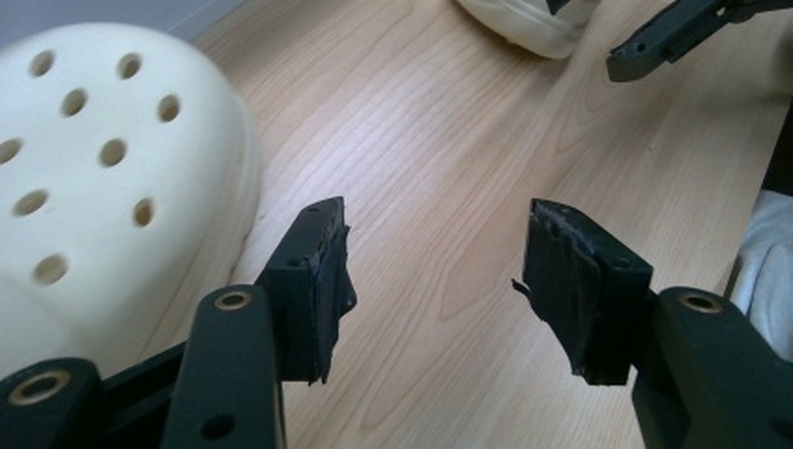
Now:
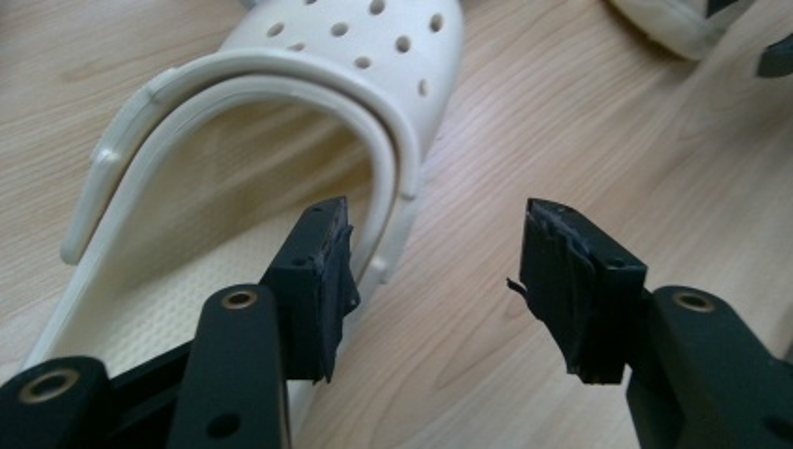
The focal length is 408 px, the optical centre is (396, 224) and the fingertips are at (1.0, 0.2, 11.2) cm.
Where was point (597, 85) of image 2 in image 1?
[456, 106]
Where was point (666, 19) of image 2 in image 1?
[516, 20]
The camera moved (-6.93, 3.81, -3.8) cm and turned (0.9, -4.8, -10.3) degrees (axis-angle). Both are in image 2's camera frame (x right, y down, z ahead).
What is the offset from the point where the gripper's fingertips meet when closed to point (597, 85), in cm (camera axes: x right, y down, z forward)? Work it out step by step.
Match in image 1: (456, 106)
Lens distortion: small
With the camera's turn undone = (456, 106) rotated by (-0.9, 4.8, 10.3) degrees = (511, 127)
Parallax in x = 511 - 597 = -86 px
Pixels from centre = 511 - 396 = 115 px
Depth = (focal length × move right - pixels from centre × move ahead) / parallax = (408 × (-6.93) - 115 × (-3.8)) / (-86) = (-2827.44 - (-437)) / (-86) = -2390.44 / (-86) = 27.8 cm
Right of the camera ≈ 13.8 cm
Down from the camera ≈ -9.6 cm
From the fingertips = (right, down, depth) - fingertips = (13.8, -9.6, 27.8) - (1.0, 0.2, 11.2) = (12.8, -9.8, 16.6) cm
Between the fingers? no
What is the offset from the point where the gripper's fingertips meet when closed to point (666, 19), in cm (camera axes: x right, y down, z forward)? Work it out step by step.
Match in image 1: (516, 20)
Lens distortion: small
With the camera's turn undone = (516, 20) rotated by (-0.9, 4.8, 10.3) degrees = (588, 50)
Parallax in x = 588 - 666 = -78 px
Pixels from centre = 588 - 396 = 192 px
Depth = (focal length × move right - pixels from centre × move ahead) / parallax = (408 × (-6.93) - 192 × (-3.8)) / (-78) = (-2827.44 - (-729.6)) / (-78) = -2097.84 / (-78) = 26.9 cm
Right of the camera ≈ 18.0 cm
Down from the camera ≈ -13.7 cm
From the fingertips = (right, down, depth) - fingertips = (18.0, -13.7, 26.9) - (1.0, 0.2, 11.2) = (17.0, -13.9, 15.7) cm
Between the fingers? no
